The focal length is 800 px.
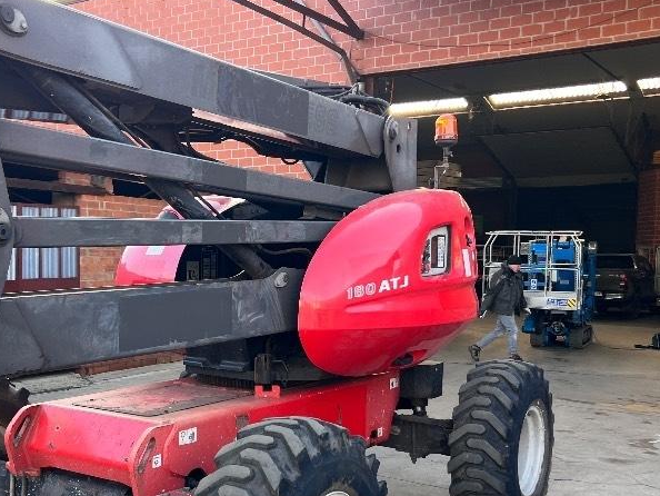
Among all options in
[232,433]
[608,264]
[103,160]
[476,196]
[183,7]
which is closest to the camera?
[103,160]

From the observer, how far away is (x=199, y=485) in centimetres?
278

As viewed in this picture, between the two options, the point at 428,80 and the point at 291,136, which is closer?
the point at 291,136

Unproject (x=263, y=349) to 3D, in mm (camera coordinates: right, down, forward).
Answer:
(-331, 508, 3983)

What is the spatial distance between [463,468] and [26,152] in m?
3.00

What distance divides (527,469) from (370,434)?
1084mm

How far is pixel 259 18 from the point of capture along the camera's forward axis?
515 inches

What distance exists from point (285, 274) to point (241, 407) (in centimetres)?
64

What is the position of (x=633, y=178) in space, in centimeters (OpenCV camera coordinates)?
(940, -211, 2635)

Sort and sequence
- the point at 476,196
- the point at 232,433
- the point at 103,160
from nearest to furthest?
the point at 103,160, the point at 232,433, the point at 476,196

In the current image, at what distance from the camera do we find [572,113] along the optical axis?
72.1 ft

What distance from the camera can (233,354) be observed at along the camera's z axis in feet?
13.1

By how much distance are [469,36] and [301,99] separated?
8306mm

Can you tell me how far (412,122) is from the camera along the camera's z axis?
467cm

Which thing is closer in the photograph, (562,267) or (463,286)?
(463,286)

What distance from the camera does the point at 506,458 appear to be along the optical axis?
443cm

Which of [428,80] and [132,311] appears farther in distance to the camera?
[428,80]

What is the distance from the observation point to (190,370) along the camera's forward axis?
4.30 meters

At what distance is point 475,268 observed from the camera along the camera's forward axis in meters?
4.70

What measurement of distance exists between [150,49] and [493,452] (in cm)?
279

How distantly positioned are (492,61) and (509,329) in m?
4.03

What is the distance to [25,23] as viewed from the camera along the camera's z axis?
2587mm

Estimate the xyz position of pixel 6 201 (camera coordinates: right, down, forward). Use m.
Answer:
(-1.03, -0.15, 2.49)
